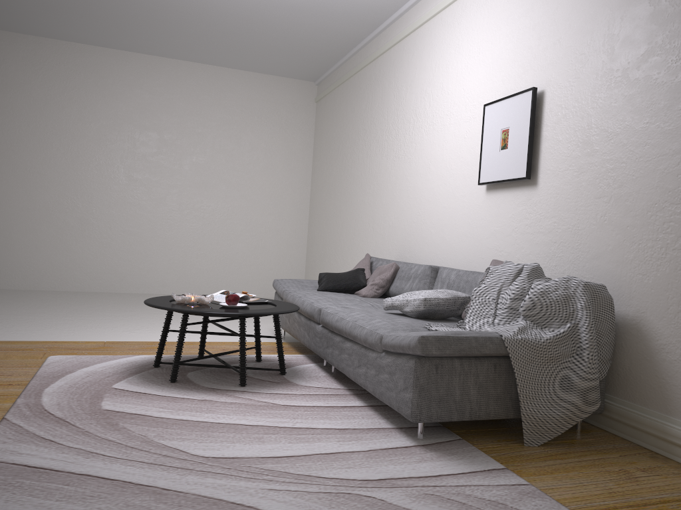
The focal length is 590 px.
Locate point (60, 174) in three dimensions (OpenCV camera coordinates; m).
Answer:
(-3.91, -1.05, 7.59)

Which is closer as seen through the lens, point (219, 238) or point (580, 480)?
point (580, 480)

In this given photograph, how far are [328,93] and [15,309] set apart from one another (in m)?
4.67

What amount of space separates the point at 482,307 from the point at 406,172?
264 centimetres

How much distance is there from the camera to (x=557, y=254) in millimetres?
3466

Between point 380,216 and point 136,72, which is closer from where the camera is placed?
point 380,216

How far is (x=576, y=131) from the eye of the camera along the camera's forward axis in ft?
11.1

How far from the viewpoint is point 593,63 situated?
3.27 meters

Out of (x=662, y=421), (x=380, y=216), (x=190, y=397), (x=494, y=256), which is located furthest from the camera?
(x=380, y=216)

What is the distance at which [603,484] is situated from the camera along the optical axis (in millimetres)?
2291

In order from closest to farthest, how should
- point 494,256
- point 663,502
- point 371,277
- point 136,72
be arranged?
point 663,502 → point 494,256 → point 371,277 → point 136,72

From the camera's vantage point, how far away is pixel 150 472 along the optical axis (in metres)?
2.09

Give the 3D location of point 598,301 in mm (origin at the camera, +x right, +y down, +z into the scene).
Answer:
(1146, 222, 2874)

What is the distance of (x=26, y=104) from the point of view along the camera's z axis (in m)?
7.42

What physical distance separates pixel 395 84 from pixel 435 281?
8.49 ft

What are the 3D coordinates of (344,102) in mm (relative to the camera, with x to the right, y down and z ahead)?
(-244, -1936, 7443)

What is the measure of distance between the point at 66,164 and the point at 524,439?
7023 millimetres

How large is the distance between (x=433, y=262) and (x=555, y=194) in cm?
158

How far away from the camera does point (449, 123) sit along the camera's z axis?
4.80 m

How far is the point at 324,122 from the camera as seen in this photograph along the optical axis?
824cm

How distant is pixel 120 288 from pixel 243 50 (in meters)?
3.53

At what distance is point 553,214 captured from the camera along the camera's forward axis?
352cm

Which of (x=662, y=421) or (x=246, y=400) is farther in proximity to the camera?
(x=246, y=400)
